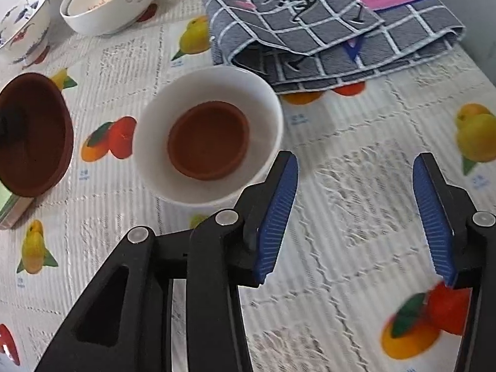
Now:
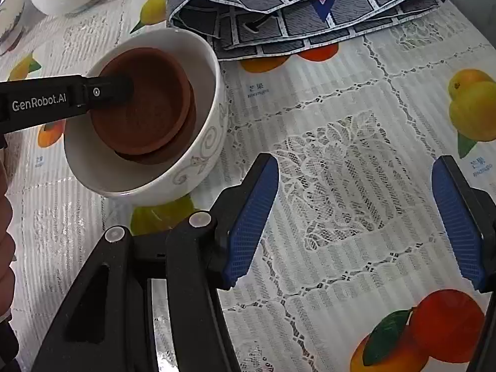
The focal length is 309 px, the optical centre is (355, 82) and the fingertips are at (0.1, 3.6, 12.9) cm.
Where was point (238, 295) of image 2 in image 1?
[290, 285]
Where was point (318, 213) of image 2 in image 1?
[355, 217]
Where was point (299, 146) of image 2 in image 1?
[337, 166]
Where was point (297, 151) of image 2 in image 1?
[336, 170]
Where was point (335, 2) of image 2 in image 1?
[362, 46]
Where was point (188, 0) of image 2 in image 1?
[245, 44]
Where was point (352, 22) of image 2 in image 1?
[377, 64]
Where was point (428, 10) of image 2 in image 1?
[439, 54]
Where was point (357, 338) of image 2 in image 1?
[386, 316]
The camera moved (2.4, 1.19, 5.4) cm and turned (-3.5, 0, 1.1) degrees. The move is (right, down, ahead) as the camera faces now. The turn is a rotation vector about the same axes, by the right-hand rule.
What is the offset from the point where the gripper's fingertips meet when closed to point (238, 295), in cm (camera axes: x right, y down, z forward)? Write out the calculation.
In image 1: (290, 285)
Lens distortion: too large to triangulate
Depth ≈ 13.7 cm
Right of the camera ≈ -6.7 cm
Down from the camera ≈ 12.3 cm
Offset = (right, down, depth) - fingertips = (-6.7, 12.3, 13.7) - (0.1, 3.6, 12.9) = (-6.8, 8.7, 0.8) cm
Is that point where the fingertips would close? no
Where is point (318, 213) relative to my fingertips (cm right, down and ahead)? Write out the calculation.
In image 1: (355, 217)
Lens distortion: too large to triangulate
Depth ≈ 17.2 cm
Right of the camera ≈ -2.2 cm
Down from the camera ≈ 7.8 cm
Offset = (right, down, depth) - fingertips = (-2.2, 7.8, 17.2) - (0.1, 3.6, 12.9) = (-2.3, 4.2, 4.3) cm
Is that point where the fingertips would close? no
